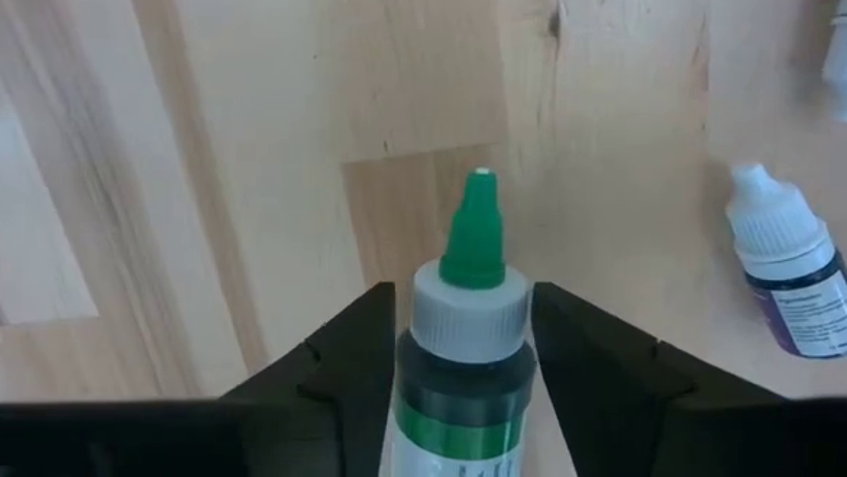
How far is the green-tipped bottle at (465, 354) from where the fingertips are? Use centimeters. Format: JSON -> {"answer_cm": 1.6}
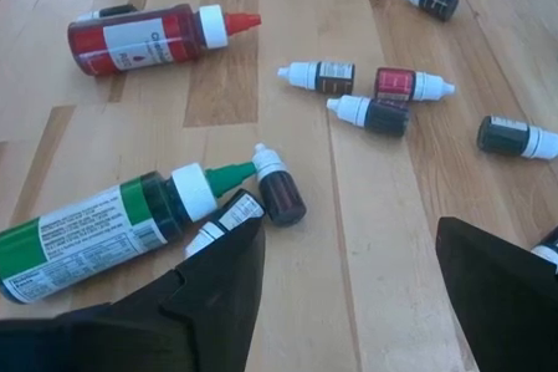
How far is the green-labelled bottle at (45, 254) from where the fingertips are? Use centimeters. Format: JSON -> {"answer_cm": 14.2}
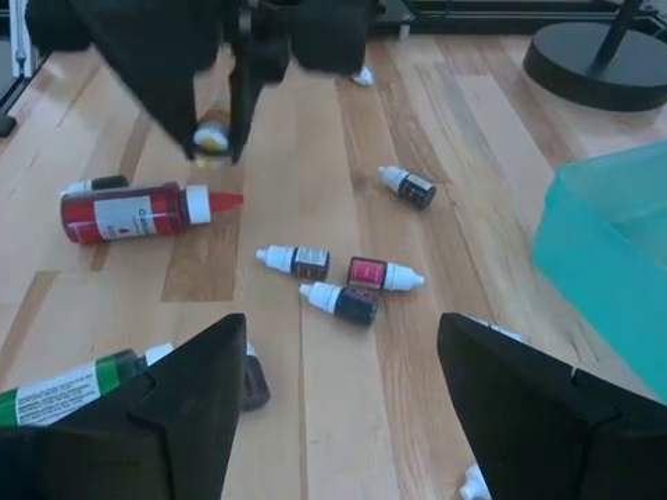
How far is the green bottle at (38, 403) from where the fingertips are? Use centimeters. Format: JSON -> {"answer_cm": 17.3}
